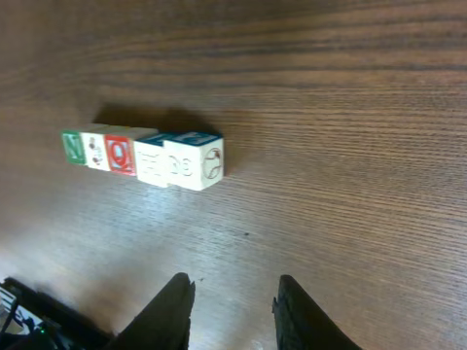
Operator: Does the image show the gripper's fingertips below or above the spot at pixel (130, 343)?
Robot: above
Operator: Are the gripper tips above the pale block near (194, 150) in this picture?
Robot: no
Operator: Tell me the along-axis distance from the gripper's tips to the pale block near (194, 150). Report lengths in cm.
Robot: 11.4
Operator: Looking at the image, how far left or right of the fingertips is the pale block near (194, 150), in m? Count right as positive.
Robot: -0.024
